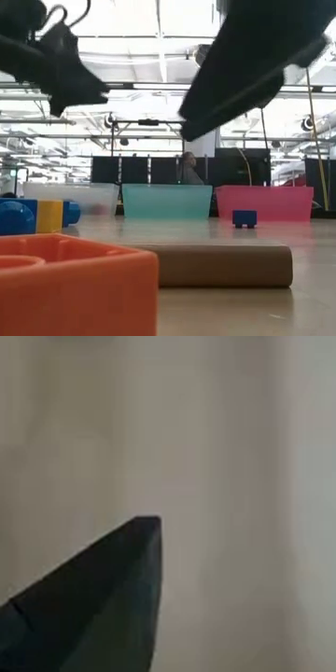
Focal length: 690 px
**please estimate depth for the spot at pixel (x=154, y=422)
[cm]**
19.5 cm

**If I'm looking through this camera, how far away is the spot at pixel (x=200, y=390) in cm?**
19.6 cm

**Tell me how far into the scene the spot at pixel (x=247, y=668) sits, measured from the camera. [cm]**
17.8 cm

**Kindly provide the distance between the spot at pixel (x=30, y=443) and the spot at pixel (x=200, y=390). [cm]**
5.0 cm

**From the camera, how far is the spot at pixel (x=143, y=409) in cm?**
19.6 cm

**Find the depth of the spot at pixel (x=30, y=443). [cm]**
19.6 cm

**Depth to the spot at pixel (x=130, y=369), please. [cm]**
19.9 cm

